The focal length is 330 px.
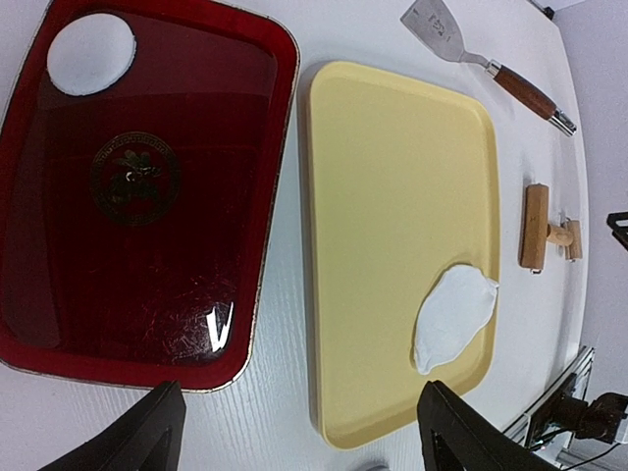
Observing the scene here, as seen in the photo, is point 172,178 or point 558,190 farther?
point 558,190

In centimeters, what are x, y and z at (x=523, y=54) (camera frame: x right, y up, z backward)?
(32.4, 26.1, -37.7)

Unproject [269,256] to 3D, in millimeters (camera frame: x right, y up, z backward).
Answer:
(-24, -18, -219)

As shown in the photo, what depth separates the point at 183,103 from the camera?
0.188 m

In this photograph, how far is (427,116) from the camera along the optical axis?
278 mm

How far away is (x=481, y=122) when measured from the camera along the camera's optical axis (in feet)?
1.031

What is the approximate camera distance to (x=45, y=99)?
0.147 m

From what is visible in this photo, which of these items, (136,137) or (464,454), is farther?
(136,137)

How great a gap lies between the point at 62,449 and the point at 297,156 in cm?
27.0

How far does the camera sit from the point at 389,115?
258mm

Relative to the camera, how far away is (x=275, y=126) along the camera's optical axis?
209 millimetres

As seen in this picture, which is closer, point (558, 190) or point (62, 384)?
point (62, 384)

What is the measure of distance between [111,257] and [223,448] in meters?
0.158

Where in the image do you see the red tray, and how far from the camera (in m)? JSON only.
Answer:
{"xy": [148, 295], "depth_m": 0.183}

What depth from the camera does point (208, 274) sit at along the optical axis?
0.650 ft

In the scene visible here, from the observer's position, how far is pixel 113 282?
17.3 cm

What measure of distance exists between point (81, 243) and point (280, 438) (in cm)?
19.9

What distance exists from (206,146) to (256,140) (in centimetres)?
3.3
